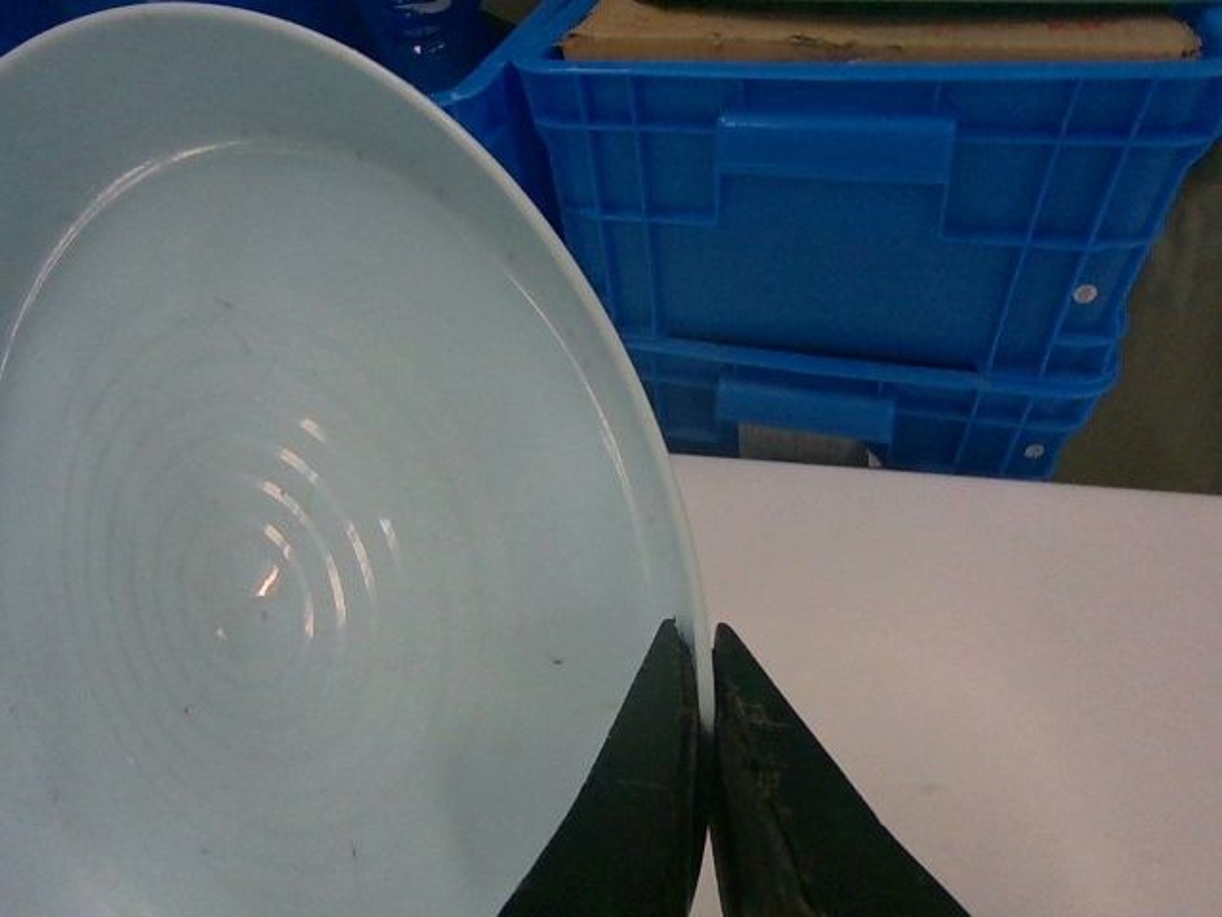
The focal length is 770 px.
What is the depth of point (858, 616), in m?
0.38
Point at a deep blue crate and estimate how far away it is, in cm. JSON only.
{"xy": [923, 214], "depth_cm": 36.2}
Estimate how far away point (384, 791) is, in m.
0.12
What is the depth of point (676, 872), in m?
0.06
